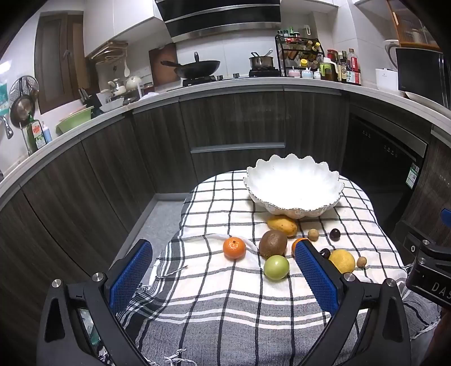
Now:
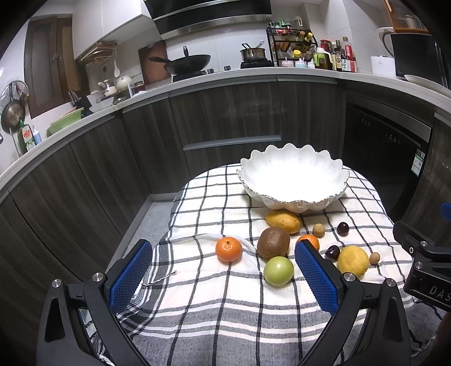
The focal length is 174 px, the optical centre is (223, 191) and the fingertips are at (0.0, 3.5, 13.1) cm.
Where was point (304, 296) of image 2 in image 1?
[297, 290]
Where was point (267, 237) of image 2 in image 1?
[268, 238]
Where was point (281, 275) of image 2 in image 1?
[278, 271]
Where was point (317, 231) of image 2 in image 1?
[312, 236]
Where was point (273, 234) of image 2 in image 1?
[273, 236]
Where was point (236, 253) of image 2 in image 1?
[240, 251]
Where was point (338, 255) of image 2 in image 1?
[328, 257]
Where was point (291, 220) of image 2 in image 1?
[289, 224]
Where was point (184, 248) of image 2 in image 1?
[194, 246]
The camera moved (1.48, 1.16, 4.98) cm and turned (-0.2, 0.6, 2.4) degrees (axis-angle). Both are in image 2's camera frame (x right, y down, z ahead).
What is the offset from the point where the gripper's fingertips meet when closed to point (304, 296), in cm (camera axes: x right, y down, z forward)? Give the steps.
In image 1: (297, 290)
Lens distortion: too large to triangulate
Depth ≈ 21.9 cm
Right of the camera ≈ 13.0 cm
Down from the camera ≈ 16.7 cm
Offset = (right, down, depth) - fingertips = (13.0, 16.7, 21.9) - (0.0, 3.5, 13.1) = (13.0, 13.2, 8.8) cm
If I closed now, would that point be between the fingertips? no
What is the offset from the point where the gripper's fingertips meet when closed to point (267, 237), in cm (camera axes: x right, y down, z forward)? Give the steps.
In image 1: (268, 238)
Lens distortion: small
Without the rotation = (268, 238) rotated by (0.2, -0.6, -2.4) degrees = (268, 235)
Disparity in y = 235 - 237 = -2 px, too small to triangulate
Depth ≈ 28.4 cm
Right of the camera ≈ 7.6 cm
Down from the camera ≈ 7.9 cm
Offset = (right, down, depth) - fingertips = (7.6, 7.9, 28.4) - (0.0, 3.5, 13.1) = (7.6, 4.4, 15.3) cm
If I closed now, would that point be between the fingertips? no
